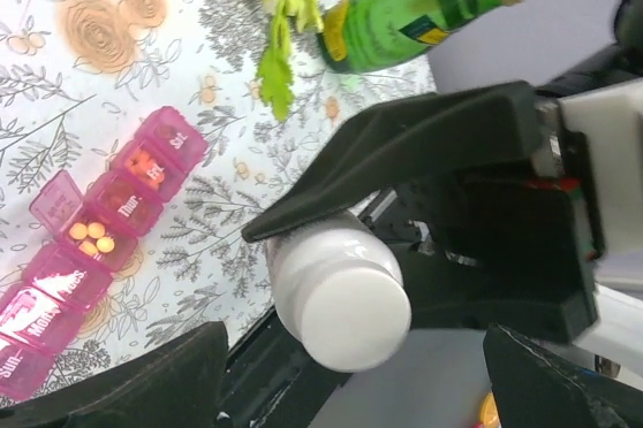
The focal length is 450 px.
(1) lateral offset of the organiser @ column 96, row 227 from the gripper fingers?
Solution: 0.165 m to the left
(2) how far to the white pill bottle @ column 341, row 302 from the fingertips
Solution: Around 0.012 m
(3) How far away along the pointing direction is the organiser @ column 96, row 227 from the gripper fingertips?
Solution: Around 0.123 m
(4) Are my finger tips less than 0.59 m off from the dark green bottle @ column 370, row 35? Yes or no?
Solution: Yes
